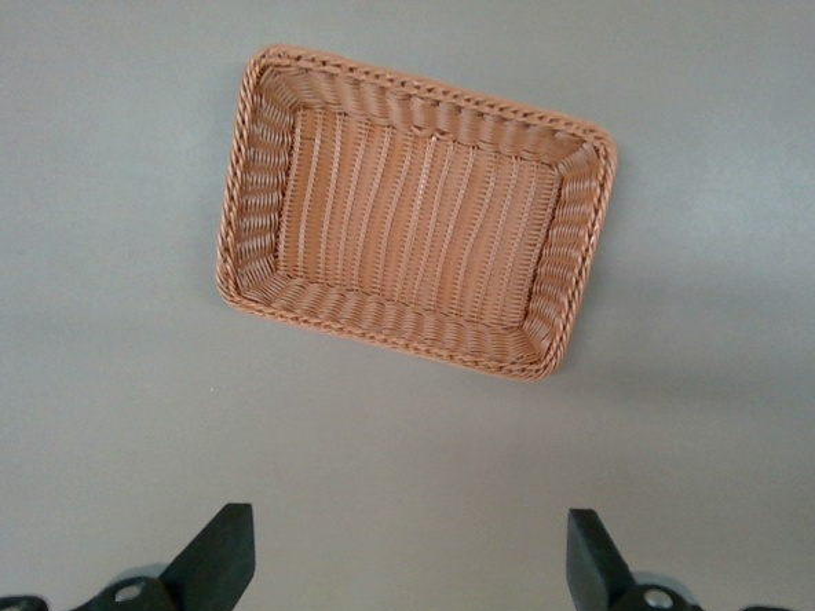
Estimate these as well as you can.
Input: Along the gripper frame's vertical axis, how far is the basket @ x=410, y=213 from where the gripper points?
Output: 15.4cm up.
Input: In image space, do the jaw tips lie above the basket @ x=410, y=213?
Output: Nope.
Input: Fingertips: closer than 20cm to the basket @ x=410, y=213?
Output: Nope.
